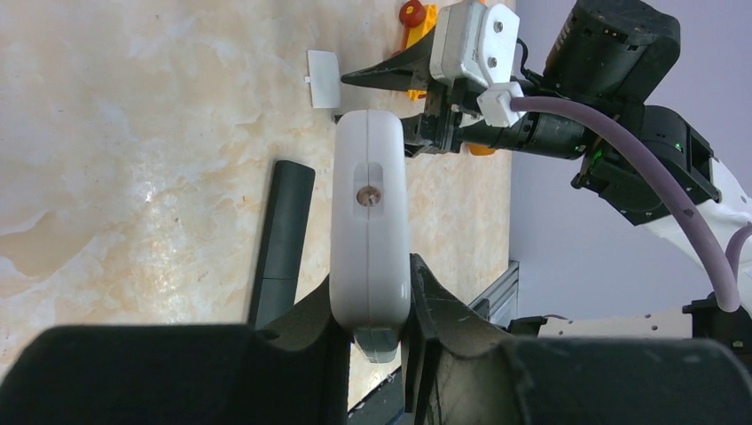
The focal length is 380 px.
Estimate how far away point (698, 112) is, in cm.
66.9
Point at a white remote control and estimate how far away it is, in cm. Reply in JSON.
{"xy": [369, 270], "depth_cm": 8.5}
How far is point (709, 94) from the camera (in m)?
0.657
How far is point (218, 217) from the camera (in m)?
0.272
